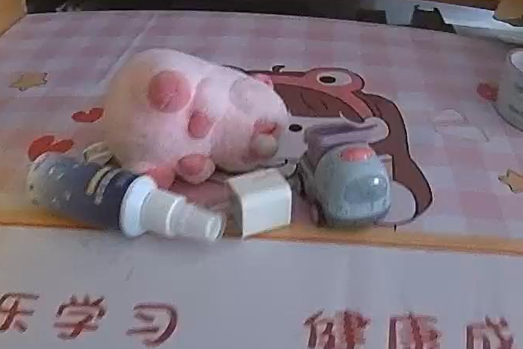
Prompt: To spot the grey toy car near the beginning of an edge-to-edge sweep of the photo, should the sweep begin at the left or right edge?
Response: right

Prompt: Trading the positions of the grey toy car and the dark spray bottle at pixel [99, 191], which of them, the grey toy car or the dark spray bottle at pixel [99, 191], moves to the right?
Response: the dark spray bottle

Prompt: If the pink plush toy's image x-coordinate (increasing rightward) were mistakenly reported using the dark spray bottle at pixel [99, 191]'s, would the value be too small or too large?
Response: too small

